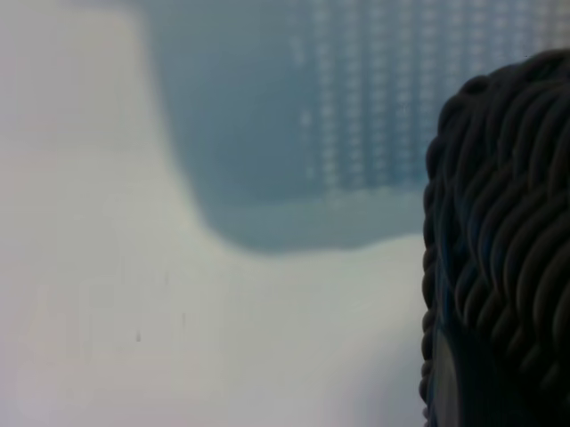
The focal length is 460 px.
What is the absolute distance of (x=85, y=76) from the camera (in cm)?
24.7

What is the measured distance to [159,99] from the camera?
25.9 cm

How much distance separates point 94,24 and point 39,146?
7.4cm

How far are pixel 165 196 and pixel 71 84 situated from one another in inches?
3.14

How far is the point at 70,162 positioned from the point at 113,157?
0.075 feet

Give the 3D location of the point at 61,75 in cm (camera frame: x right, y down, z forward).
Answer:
(-12.0, -6.7, 24.4)

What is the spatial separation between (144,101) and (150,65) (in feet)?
0.068

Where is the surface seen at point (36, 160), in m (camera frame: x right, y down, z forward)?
(-0.142, -0.023, 0.258)

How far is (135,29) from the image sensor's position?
242 mm

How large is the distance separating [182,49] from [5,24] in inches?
3.30

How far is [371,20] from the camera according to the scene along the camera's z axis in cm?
26.8

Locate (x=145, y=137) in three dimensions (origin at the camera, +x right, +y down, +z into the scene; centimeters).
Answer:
(-8.4, -3.7, 26.8)

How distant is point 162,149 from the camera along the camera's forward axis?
0.894 feet

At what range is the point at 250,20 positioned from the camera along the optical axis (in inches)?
9.93

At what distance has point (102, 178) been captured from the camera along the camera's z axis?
0.888ft

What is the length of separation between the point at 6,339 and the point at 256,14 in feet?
0.823

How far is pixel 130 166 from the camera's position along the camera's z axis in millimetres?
272

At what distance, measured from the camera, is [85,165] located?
266 millimetres
